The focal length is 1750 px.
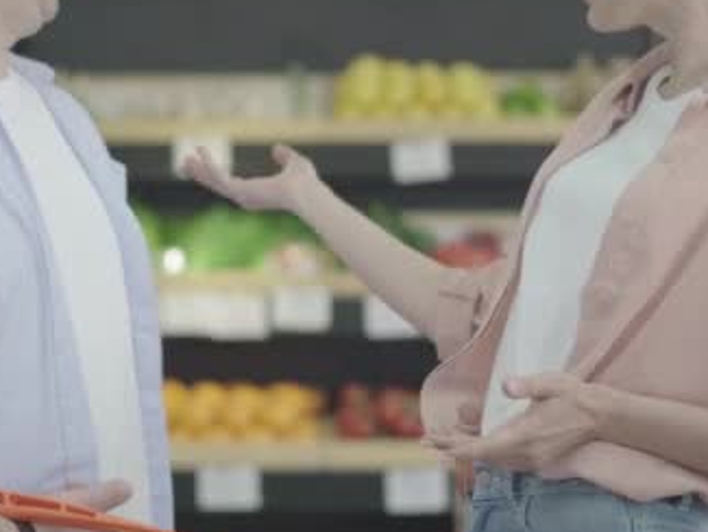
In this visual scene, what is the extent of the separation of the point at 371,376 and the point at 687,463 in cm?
350

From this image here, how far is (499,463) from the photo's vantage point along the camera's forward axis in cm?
173

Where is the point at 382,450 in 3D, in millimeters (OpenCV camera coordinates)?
(71, 461, 4398)

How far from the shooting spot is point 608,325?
1705 mm

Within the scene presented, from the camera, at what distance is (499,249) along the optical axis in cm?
494

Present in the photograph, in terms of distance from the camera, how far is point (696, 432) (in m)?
1.65

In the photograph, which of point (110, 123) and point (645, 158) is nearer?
point (645, 158)

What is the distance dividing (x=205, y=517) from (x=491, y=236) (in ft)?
3.77

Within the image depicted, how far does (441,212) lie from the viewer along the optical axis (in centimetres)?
514

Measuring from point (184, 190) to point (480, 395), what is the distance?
3.28m

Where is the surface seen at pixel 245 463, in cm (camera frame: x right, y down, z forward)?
(-27, 49, 434)

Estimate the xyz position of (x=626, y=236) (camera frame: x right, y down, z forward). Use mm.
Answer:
(262, -28, 1704)

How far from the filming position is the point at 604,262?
1.72 m

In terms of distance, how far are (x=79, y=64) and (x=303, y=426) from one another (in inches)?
51.8

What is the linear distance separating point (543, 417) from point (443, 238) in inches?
137

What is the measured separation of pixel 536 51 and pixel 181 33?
3.41 ft

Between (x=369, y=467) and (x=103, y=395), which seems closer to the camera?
(x=103, y=395)

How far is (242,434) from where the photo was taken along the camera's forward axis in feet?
14.7

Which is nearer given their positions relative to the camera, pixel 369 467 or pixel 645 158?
pixel 645 158

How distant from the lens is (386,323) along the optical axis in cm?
435

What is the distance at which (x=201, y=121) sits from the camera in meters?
4.49
